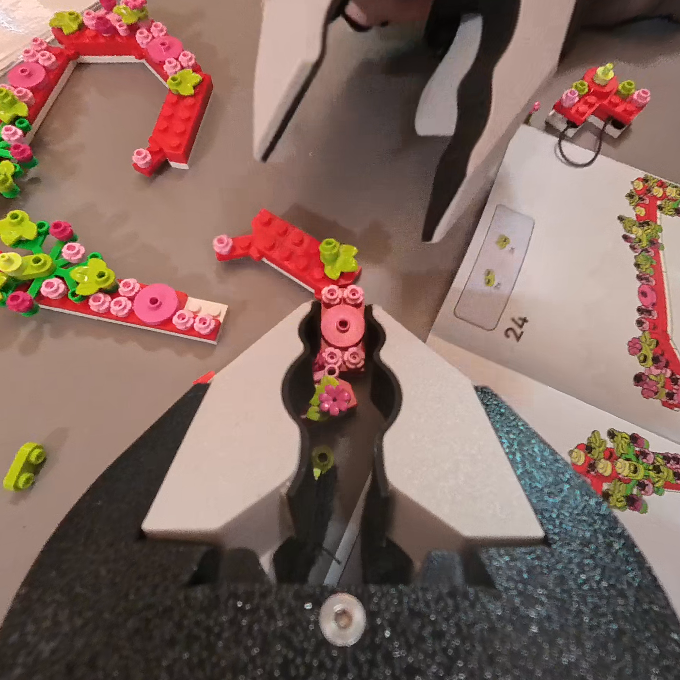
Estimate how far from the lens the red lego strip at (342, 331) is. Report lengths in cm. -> 13.9 cm
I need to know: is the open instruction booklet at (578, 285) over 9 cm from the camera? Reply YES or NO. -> YES
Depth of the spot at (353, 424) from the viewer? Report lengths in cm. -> 14.4 cm
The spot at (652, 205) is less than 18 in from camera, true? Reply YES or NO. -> YES
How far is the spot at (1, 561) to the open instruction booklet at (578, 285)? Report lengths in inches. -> 9.1 in
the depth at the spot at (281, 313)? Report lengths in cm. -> 15.8 cm
